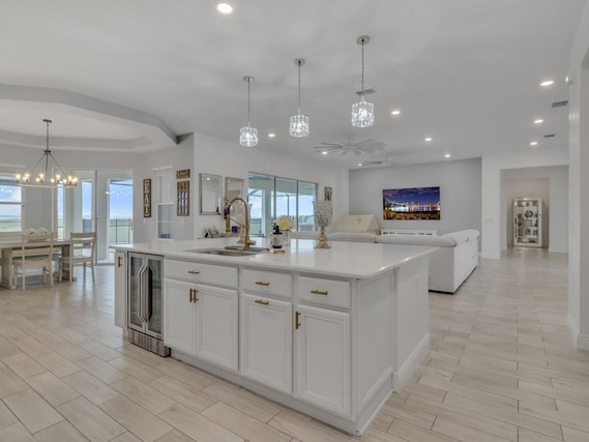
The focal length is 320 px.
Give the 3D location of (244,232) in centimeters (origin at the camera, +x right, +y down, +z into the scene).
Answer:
(-45, 10, 294)

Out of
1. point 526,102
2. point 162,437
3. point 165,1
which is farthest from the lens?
point 526,102

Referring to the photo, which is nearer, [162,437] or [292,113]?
[162,437]

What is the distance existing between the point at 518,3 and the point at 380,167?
325 inches

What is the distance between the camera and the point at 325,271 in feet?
5.49

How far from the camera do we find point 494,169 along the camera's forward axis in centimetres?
842

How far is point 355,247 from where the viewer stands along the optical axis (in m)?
2.75

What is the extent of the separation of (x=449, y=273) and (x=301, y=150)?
16.0 feet

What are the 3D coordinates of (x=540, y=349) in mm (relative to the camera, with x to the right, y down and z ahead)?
(2161, 1125, 2770)

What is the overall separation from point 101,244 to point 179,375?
23.6 ft

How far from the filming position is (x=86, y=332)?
333 centimetres

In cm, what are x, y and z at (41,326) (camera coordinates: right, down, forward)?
(-268, 112, 352)

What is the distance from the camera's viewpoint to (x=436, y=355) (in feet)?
8.80

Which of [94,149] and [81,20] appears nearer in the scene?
[81,20]

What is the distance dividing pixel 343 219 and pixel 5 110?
28.5 feet

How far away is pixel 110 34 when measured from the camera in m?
3.02

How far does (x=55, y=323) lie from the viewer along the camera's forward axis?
3.62 meters

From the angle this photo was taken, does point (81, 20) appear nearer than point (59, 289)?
Yes

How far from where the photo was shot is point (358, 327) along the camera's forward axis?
1700mm

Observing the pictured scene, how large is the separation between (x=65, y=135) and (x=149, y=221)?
2.42m

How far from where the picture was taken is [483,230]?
27.7ft

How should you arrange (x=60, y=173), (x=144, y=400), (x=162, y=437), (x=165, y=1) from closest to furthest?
(x=162, y=437)
(x=144, y=400)
(x=165, y=1)
(x=60, y=173)

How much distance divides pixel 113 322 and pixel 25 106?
314cm
